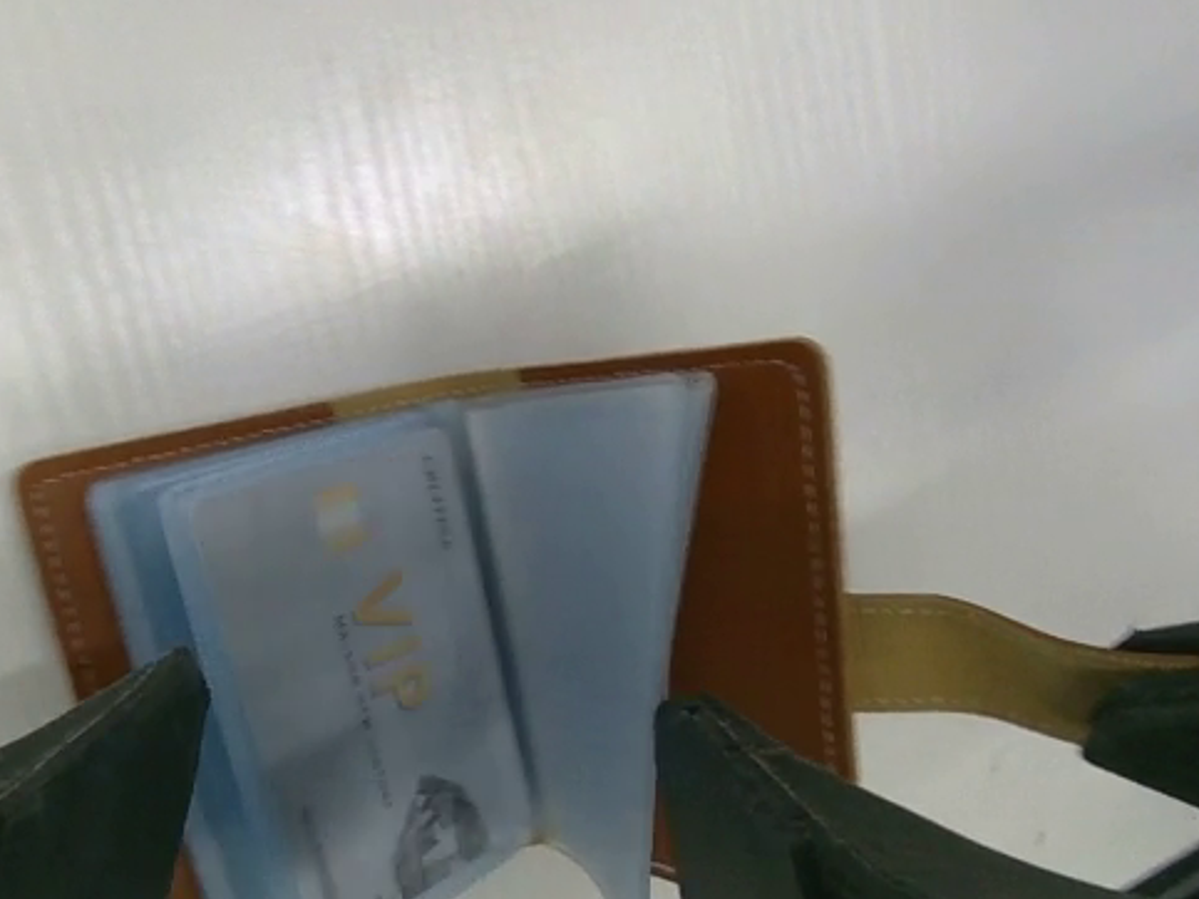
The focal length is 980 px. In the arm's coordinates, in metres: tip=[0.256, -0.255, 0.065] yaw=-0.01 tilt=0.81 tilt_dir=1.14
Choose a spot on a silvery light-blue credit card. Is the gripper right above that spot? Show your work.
Silvery light-blue credit card: at (331, 587)
Where the gripper would land: (364, 670)
Error right in the picture: about -0.006 m
Error up in the picture: about 0.016 m
Picture right, in the arm's axes = (cos(yaw), sin(yaw)) = (cos(-0.01), sin(-0.01)) = (1.000, -0.010)
Picture up, in the arm's axes = (-sin(yaw), cos(yaw)) = (0.010, 1.000)
Move = error right * picture right + error up * picture up = -0.006 * (1.000, -0.010) + 0.016 * (0.010, 1.000) = (-0.006, 0.016) m
New position = tip + move = (0.256, -0.255) + (-0.006, 0.016) = (0.250, -0.239) m
Distance to move = sqrt((-0.006)^2 + 0.016^2) = 0.017 m
Lined up (within 0.02 m)? 0.017 < 0.02, so yes
